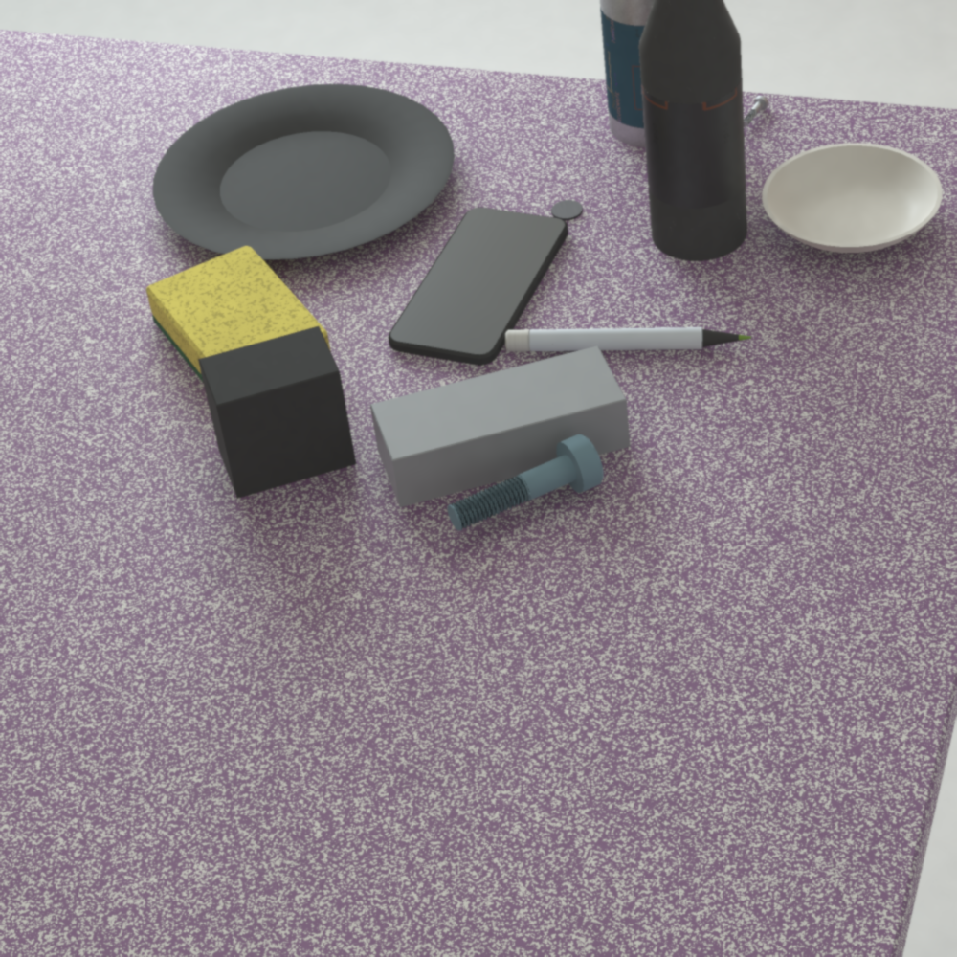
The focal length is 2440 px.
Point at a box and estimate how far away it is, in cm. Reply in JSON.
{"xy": [278, 411], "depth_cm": 135.4}
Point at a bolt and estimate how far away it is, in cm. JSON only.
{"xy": [533, 483], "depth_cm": 133.8}
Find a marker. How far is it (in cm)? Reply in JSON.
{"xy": [617, 339], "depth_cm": 144.1}
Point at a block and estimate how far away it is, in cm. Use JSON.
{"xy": [498, 424], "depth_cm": 135.5}
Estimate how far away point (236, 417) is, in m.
1.348
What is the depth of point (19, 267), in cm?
157.5
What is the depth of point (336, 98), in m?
1.665
